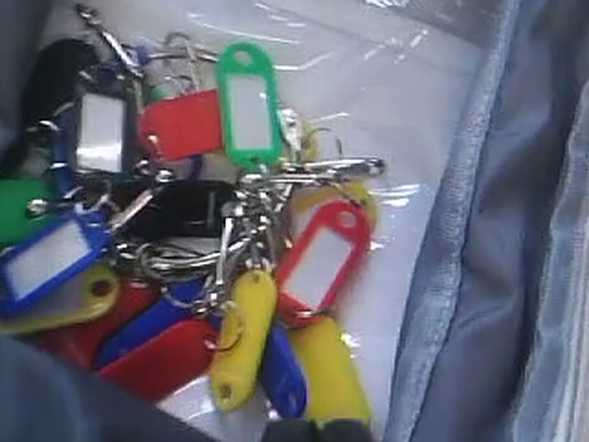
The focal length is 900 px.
(1) What's the z-distance of the key tags @ (178, 266) from the camera?
A) 31 centimetres B) 63 centimetres
Solution: A
(2) Camera-to-point at (470, 265) range?
A) 131 centimetres B) 75 centimetres C) 43 centimetres D) 25 centimetres
Solution: D
(3) If you stretched a string from the key tags @ (178, 266) straight to the point at (349, 307), how long would it be?
A) 26 centimetres B) 13 centimetres C) 6 centimetres
Solution: C
(4) Let me know the depth of the point at (195, 103).
A) 49 centimetres B) 32 centimetres
Solution: B
(5) What is the distance between the point at (367, 268) and the point at (296, 193), measured point to point? Roughly is fine.
Solution: 4 centimetres
(6) Looking at this photo, what's the depth of the point at (63, 296)?
A) 72 centimetres B) 46 centimetres C) 30 centimetres
Solution: C
(7) The point at (349, 307) — depth?
A) 68 centimetres B) 32 centimetres
Solution: B
